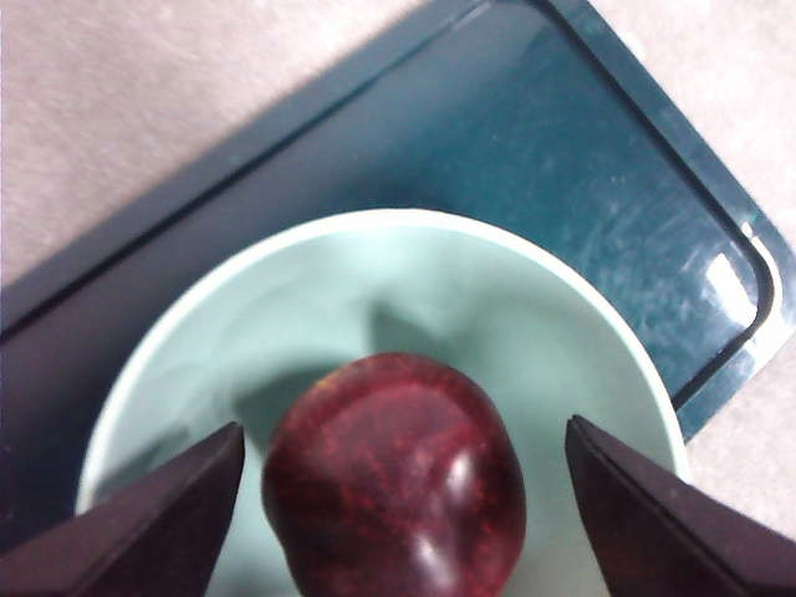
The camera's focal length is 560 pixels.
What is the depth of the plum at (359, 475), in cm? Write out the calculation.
Actual size ≈ 5.4 cm
Edges: (264, 475), (520, 475)
Apparent size = 520 − 264 = 256 px
Distance from the camera = focal length × actual size / apparent size = 560 × 5.4 / 256 = 11.8 cm
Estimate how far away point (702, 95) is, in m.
0.20
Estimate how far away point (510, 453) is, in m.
0.12
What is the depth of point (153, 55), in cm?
17.8
